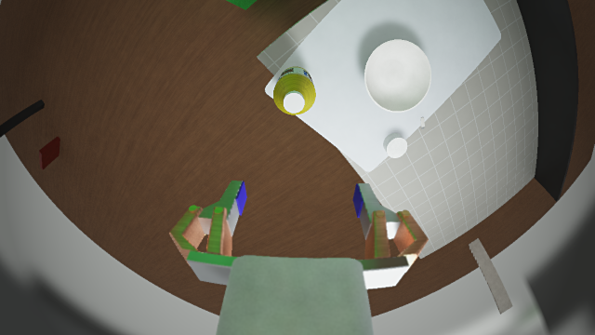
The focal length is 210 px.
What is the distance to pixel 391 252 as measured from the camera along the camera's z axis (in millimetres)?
2157

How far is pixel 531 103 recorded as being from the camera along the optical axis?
0.39 metres

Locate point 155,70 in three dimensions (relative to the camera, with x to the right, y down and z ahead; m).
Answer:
(-0.932, -0.638, 1.094)

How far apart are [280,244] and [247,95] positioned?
1.44 meters

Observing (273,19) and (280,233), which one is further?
(280,233)

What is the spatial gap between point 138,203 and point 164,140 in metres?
0.94

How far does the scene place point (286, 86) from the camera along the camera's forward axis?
30.7 centimetres

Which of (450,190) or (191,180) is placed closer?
(450,190)

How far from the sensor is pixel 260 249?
2087 mm

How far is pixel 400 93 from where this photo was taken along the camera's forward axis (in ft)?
1.36

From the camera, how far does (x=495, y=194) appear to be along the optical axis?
0.60m

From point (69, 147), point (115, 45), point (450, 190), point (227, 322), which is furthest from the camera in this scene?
point (69, 147)

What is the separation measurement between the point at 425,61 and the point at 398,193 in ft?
1.25

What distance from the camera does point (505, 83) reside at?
0.37m

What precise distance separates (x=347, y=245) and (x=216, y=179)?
1.41 meters

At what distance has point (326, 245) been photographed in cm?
203.0

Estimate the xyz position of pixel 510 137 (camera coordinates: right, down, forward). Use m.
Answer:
(0.722, -0.102, 0.464)
